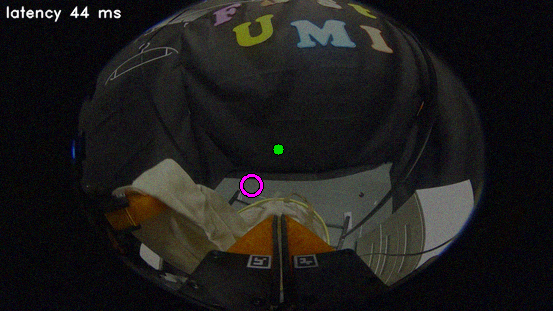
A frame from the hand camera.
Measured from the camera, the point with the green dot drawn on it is 99 cm away.
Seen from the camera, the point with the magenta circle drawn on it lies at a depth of 110 cm.
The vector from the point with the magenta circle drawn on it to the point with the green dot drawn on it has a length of 40 cm.
